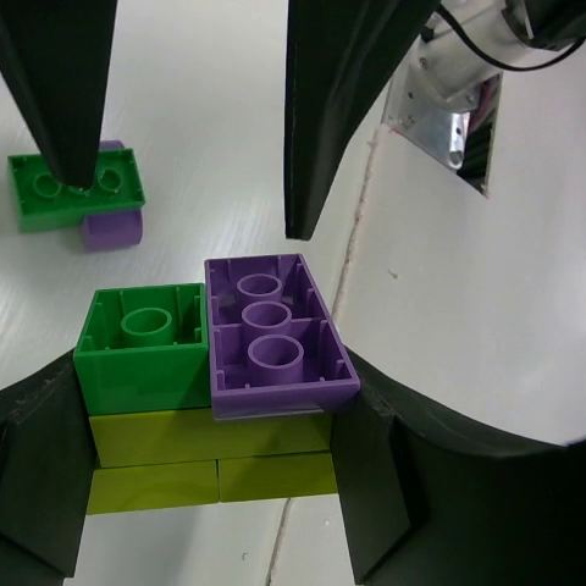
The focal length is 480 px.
Query: Please say distance from gripper finger tip until the green square brick seen at column 141, row 353. [mm]
Result: 37 mm.
Query: Must the jaws be moved left so they line up with the purple brick seen at column 278, row 359?
Result: No.
Query: tool tip to the small green brick seen at column 296, row 475, distance please
[mm]
Result: 43 mm.
Query: Do you need to move left to be aligned with the green lego seen at column 49, row 204?
Result: Yes.
Query: Along the approach axis only, how far from the fingertips to the green lego seen at column 49, row 204 in mm?
Result: 106 mm.
Query: The purple brick seen at column 278, row 359 — depth in mm?
Result: 121 mm.
